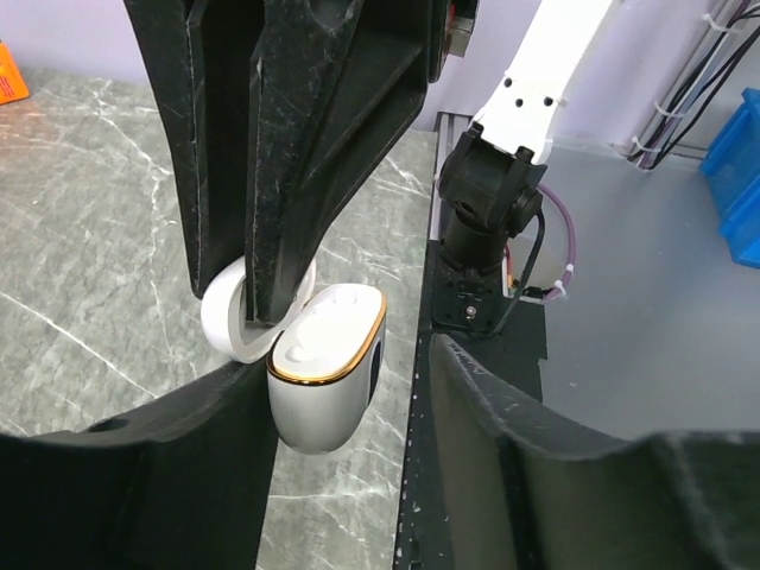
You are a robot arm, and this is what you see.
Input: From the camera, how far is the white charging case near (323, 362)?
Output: Estimated at 10.8 cm.
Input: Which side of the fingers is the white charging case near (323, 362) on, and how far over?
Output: About 0.6 cm to the left, I think.
